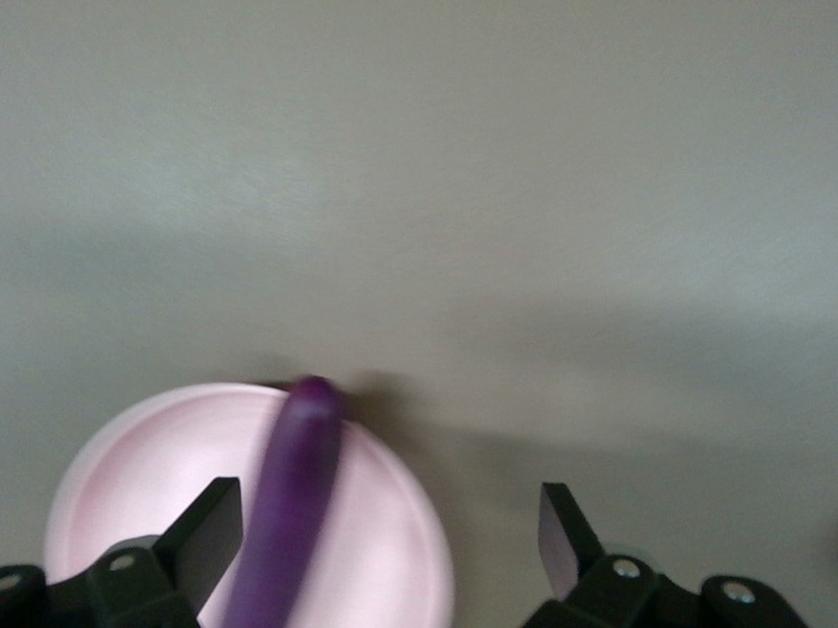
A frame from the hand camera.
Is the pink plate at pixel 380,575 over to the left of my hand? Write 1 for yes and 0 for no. 1
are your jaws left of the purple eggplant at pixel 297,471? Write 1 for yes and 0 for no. 0
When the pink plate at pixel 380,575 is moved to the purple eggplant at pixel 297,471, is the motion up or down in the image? up
